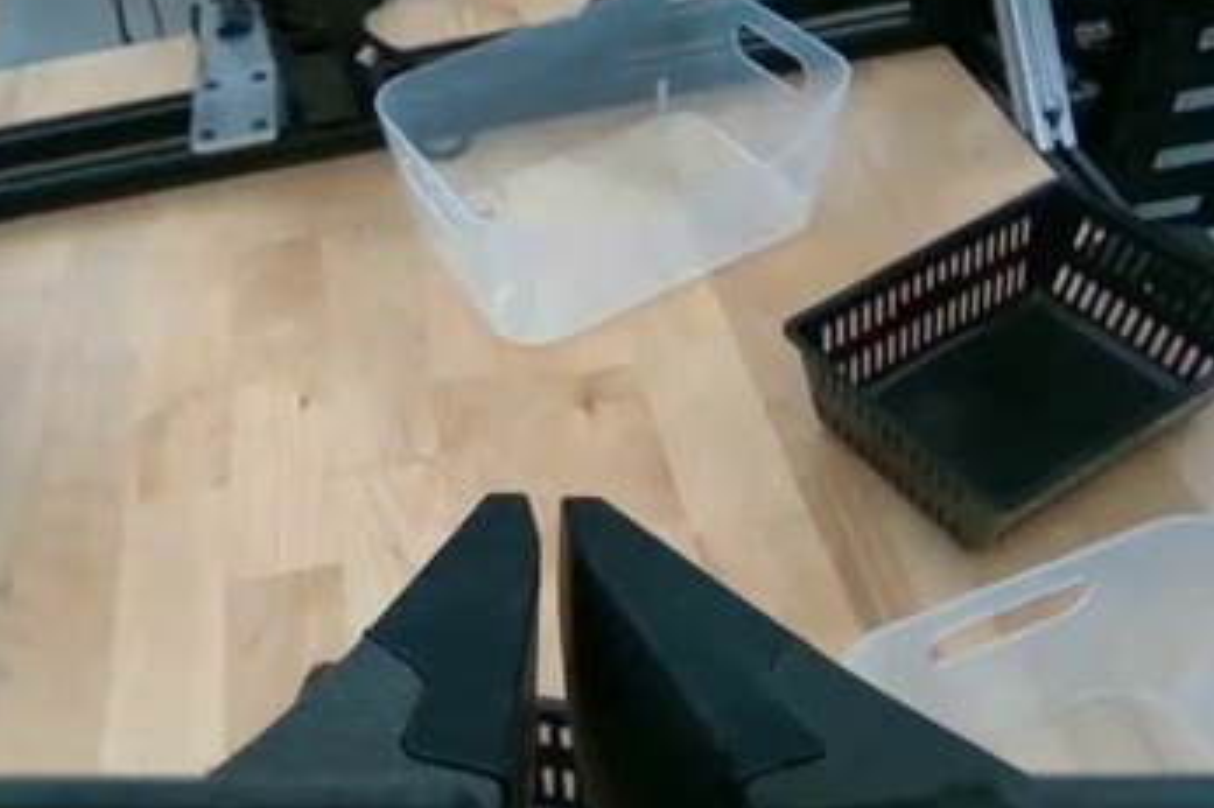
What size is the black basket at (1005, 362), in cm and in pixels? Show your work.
Actual size ≈ 15.0 cm
Edge pixels: (857, 453), (1173, 246)
Size in the image = √((1173 − 857)² + (453 − 246)²) = 378 px
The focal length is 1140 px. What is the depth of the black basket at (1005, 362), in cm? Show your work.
Depth = focal length × actual size / size in the image = 1140 × 15.0 / 378 = 45.2 cm
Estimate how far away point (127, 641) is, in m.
0.447
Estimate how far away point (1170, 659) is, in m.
0.378
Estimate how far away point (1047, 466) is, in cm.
43.9
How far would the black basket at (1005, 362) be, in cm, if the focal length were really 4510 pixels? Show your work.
Depth = focal length × actual size / size in the image = 4510 × 15.0 / 378 = 179.0 cm
